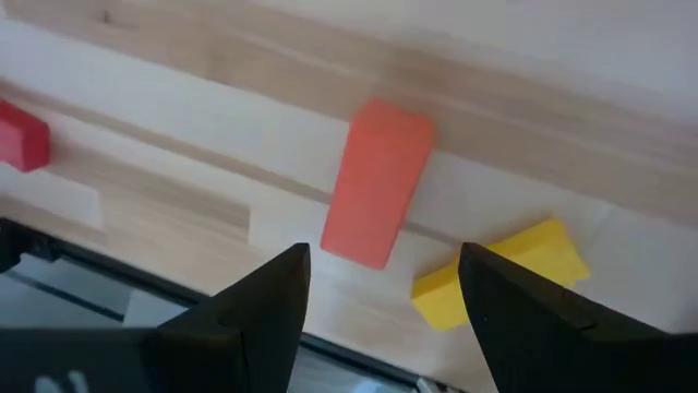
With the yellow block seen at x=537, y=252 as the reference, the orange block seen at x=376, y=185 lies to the left in the picture.
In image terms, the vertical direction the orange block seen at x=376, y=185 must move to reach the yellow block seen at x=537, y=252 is down.
